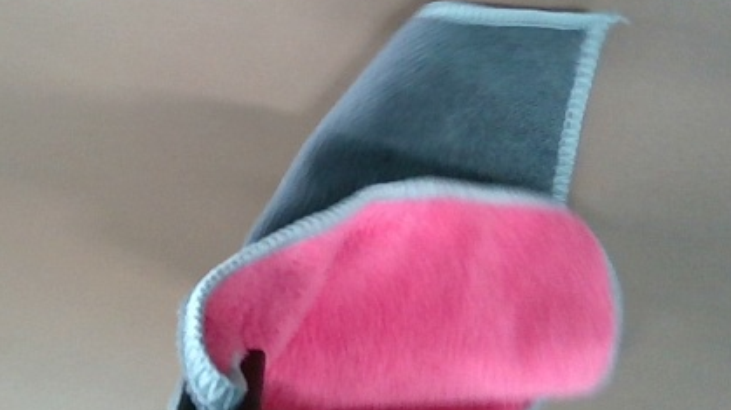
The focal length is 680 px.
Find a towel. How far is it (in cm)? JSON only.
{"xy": [421, 288], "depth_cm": 23.6}
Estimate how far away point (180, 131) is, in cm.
27.3
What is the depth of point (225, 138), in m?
0.271
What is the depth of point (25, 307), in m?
0.325
